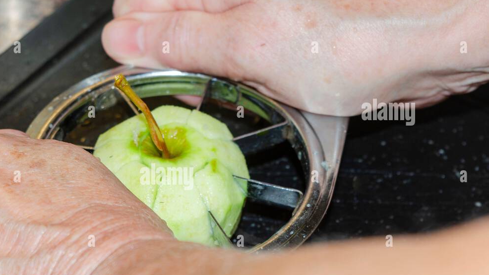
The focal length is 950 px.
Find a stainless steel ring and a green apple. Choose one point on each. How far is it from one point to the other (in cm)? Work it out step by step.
Stainless steel ring: at (297, 130), depth ≈ 36.4 cm
Green apple: at (181, 170), depth ≈ 34.4 cm
Difference in the image plane ≈ 4.8 cm
Depth difference = 36.4 − 34.4 = 2.0 cm
Total distance = √(difference in the image plane² + depth difference²) = √(4.8² + 2.0²) = 5.2 cm
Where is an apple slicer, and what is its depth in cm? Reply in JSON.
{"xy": [249, 130], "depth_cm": 39.0}
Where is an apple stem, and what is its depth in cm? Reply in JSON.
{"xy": [147, 113], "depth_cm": 33.5}
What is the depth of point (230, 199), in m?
0.34
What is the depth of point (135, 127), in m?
0.36
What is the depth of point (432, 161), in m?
0.38
